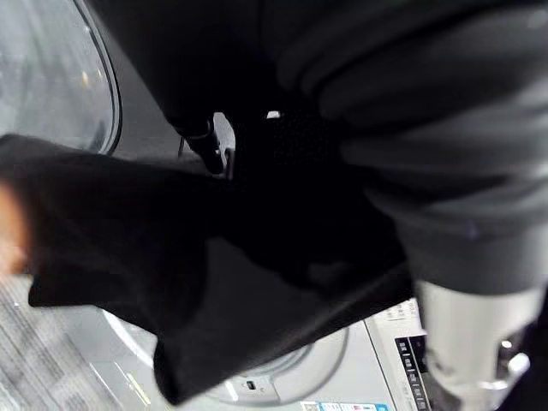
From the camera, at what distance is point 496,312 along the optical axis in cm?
6.3

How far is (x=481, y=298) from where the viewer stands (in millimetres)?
62

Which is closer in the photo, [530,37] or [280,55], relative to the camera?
[530,37]

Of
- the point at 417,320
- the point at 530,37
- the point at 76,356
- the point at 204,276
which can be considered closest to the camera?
the point at 530,37

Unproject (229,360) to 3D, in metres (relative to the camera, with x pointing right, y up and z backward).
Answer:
(-0.021, -0.058, -0.112)

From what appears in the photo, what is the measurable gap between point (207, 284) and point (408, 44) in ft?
0.330

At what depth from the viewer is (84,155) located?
0.423ft

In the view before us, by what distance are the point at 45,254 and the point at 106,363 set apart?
550 millimetres

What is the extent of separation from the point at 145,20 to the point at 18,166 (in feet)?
0.385

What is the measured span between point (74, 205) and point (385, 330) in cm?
34.2

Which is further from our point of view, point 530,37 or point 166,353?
point 166,353

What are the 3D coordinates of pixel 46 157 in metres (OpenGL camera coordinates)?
(-0.112, 0.031, -0.129)

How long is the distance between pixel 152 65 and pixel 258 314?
9.0 centimetres

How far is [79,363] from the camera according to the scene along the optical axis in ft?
1.807

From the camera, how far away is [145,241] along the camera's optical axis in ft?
0.390

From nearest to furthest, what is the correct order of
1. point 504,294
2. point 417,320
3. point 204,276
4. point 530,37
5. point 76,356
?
1. point 530,37
2. point 504,294
3. point 204,276
4. point 417,320
5. point 76,356

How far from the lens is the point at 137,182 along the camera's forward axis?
4.74 inches

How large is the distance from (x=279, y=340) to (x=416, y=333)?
28.6 cm

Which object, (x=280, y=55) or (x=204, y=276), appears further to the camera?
(x=204, y=276)

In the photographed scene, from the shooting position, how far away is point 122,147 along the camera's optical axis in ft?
0.953

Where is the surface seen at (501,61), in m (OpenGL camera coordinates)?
(0.033, 0.024, -0.040)

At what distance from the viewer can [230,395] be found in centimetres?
47.8

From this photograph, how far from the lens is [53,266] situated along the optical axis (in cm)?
13.8
